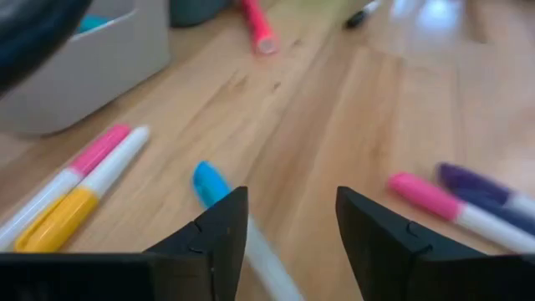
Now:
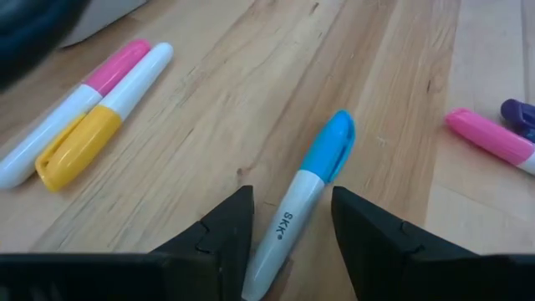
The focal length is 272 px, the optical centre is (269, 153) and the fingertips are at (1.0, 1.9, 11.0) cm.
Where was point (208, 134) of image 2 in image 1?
[178, 206]
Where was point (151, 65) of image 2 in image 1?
[129, 147]
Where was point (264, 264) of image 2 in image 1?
out of view
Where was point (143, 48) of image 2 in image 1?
[123, 132]
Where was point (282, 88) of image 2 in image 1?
[247, 159]
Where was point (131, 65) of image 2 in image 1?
[111, 148]
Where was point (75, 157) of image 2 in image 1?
[51, 237]
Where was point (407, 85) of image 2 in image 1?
[356, 151]
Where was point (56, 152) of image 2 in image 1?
[34, 234]
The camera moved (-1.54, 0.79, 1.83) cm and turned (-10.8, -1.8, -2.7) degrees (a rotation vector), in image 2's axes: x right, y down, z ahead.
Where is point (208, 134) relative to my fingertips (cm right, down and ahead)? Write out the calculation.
Match in image 1: (178, 206)
Lens distortion: small
Corrected for the turn = (178, 206) rotated by (10.8, 1.8, 2.7) degrees = (188, 150)
Shift in x = 188 - 208 = -20 px
Pixels from centre = 188 - 269 = -81 px
Depth = (focal length * move right - pixels from centre * move ahead) / shift = (272 * (-1.54) - (-81) * 1.83) / (-20) = (-418.88 - (-148.23)) / (-20) = -270.65 / (-20) = 13.5 cm
Right of the camera = (x - centre x) * depth / focal length = (208 - 269) * 13.5 / 272 = -3.0 cm
Down from the camera = (y - centre y) * depth / focal length = (134 - 153) * 13.5 / 272 = -0.9 cm
From the fingertips = (right, down, depth) - fingertips = (-3.0, -0.9, 13.5) - (1.0, 1.9, 11.0) = (-4.0, -2.8, 2.5) cm
Between the fingers? no
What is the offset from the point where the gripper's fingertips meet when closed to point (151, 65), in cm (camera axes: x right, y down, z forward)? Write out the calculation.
Match in image 1: (129, 147)
Lens distortion: small
Corrected for the turn = (129, 147) rotated by (10.8, 1.8, 2.7) degrees = (138, 89)
Shift in y = 89 - 65 = 24 px
Pixels from centre = 89 - 153 = -64 px
Depth = (focal length * move down - pixels from centre * move ahead) / shift = (272 * 0.79 - (-64) * 1.83) / 24 = (214.88 - (-117.12)) / 24 = 332 / 24 = 13.8 cm
Right of the camera = (x - centre x) * depth / focal length = (151 - 269) * 13.8 / 272 = -6.0 cm
Down from the camera = (y - centre y) * depth / focal length = (65 - 153) * 13.8 / 272 = -4.5 cm
From the fingertips = (right, down, depth) - fingertips = (-6.0, -4.5, 13.8) - (1.0, 1.9, 11.0) = (-7.0, -6.4, 2.8) cm
Between the fingers? no
